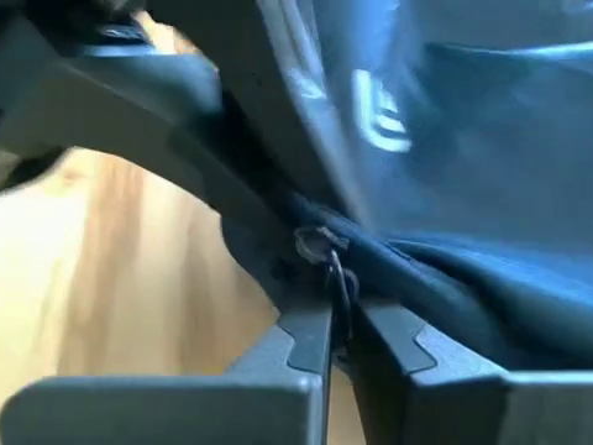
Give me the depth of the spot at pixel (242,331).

about 0.175 m

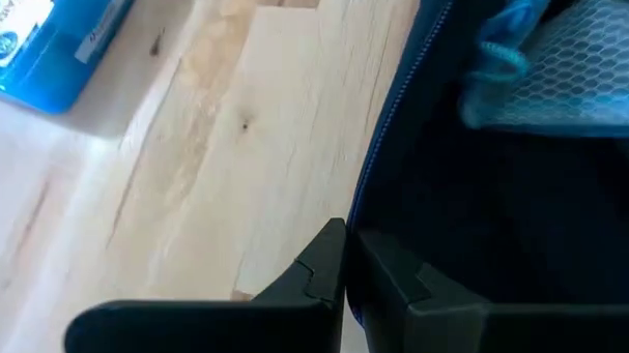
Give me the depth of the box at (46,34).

about 0.219 m

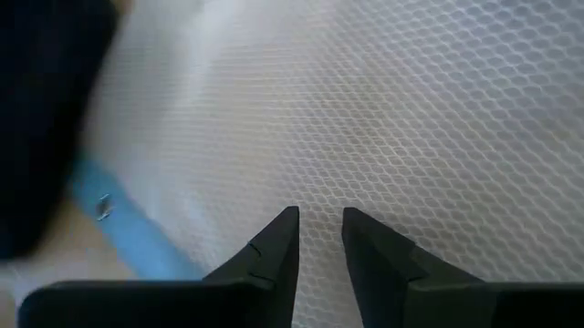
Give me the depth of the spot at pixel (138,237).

about 0.155 m

